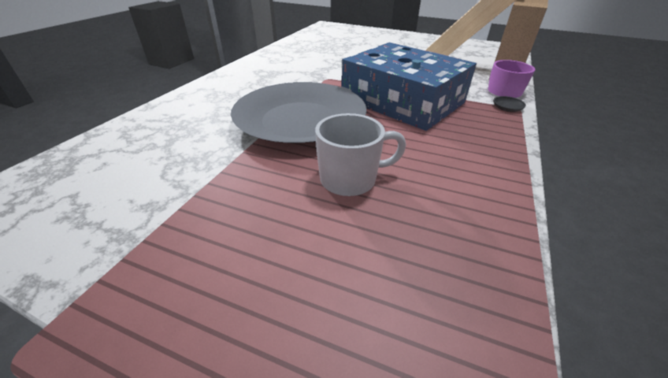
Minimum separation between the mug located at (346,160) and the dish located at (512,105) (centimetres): 29
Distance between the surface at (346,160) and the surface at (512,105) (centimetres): 42
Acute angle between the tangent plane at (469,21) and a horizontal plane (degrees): 90
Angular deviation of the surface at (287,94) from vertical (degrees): 64
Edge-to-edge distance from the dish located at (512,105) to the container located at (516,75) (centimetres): 2
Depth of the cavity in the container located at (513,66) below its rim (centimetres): 5
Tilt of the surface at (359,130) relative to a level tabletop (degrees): 88
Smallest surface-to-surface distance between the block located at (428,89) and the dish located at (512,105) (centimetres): 5
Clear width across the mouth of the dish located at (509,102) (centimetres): 5
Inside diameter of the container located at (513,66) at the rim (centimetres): 7
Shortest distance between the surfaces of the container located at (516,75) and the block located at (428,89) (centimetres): 8
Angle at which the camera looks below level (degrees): 40
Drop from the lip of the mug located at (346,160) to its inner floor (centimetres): 6
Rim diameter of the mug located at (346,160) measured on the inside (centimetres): 7
